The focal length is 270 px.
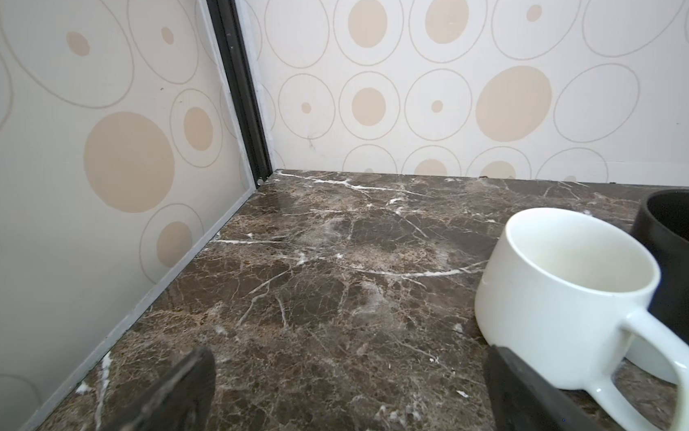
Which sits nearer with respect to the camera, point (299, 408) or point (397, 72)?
point (299, 408)

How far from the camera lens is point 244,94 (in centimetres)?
45.8

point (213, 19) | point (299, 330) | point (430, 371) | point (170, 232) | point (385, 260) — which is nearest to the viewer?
point (430, 371)

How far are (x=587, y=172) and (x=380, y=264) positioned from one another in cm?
39.8

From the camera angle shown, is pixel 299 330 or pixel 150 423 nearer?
pixel 150 423

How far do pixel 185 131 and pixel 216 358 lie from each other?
11.50 inches

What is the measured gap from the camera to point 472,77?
1.324 ft

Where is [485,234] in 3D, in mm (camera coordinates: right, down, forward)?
(171, 21, 324)

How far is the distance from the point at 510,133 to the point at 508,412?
0.448 meters

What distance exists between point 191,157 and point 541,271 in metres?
0.425

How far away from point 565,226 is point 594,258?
2.7 centimetres

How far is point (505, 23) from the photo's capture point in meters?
0.362

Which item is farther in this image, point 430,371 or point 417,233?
point 417,233

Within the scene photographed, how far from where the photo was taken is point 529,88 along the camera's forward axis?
0.395m

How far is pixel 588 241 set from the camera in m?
0.200

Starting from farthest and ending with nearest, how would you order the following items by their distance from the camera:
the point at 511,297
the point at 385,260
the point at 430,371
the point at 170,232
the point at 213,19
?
the point at 213,19 → the point at 170,232 → the point at 385,260 → the point at 430,371 → the point at 511,297

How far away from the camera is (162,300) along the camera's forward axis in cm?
28.2

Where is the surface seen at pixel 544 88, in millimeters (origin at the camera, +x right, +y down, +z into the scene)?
(296, -177, 390)

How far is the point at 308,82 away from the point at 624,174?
0.532 meters

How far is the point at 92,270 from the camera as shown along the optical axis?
0.923ft

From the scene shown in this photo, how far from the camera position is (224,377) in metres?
0.216

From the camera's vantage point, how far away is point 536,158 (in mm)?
439

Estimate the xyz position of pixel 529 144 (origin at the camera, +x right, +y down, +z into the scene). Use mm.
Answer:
(302, -108, 432)
